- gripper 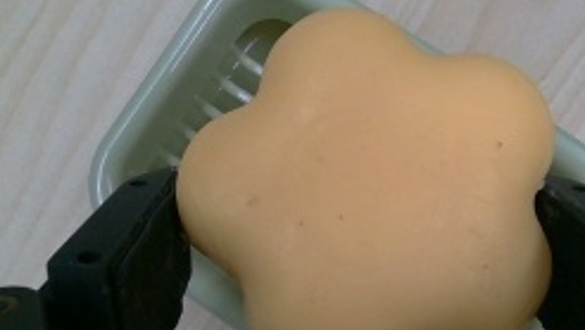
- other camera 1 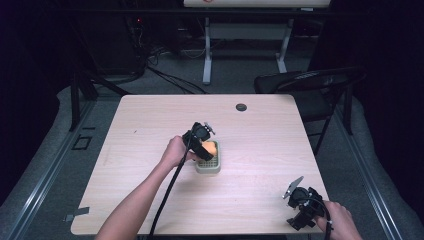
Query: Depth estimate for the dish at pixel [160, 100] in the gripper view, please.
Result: about 13.9 cm
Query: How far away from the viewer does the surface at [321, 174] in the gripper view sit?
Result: about 8.1 cm
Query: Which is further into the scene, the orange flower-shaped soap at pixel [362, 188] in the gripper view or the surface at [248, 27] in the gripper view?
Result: the surface at [248, 27] in the gripper view
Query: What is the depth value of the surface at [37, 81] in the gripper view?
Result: about 17.5 cm
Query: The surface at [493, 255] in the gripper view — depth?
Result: about 7.7 cm
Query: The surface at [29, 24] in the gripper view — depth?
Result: about 17.9 cm
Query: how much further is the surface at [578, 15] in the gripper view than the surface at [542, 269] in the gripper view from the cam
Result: about 8.1 cm
